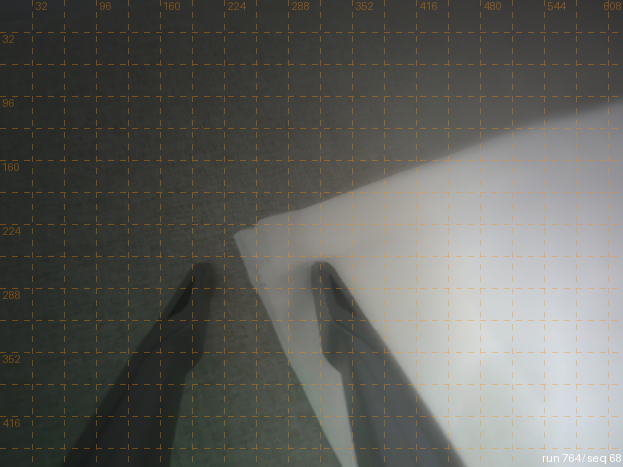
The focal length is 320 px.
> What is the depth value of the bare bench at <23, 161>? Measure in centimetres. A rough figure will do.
10
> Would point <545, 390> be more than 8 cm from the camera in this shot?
yes
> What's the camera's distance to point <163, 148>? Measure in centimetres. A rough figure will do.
11
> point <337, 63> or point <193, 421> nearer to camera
point <193, 421>
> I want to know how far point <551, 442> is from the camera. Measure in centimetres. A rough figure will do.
12
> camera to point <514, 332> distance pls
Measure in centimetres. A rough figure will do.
13
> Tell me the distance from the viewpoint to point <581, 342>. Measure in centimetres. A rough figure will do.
13
